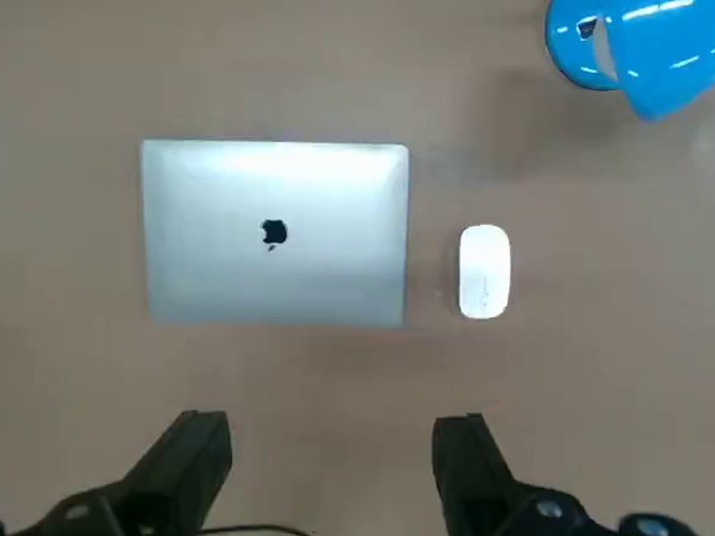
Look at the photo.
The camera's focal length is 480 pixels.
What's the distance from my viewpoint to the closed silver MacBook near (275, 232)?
0.560 m, roughly.
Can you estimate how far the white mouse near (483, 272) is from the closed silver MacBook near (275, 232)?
Approximately 0.246 m.
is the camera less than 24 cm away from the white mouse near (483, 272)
no
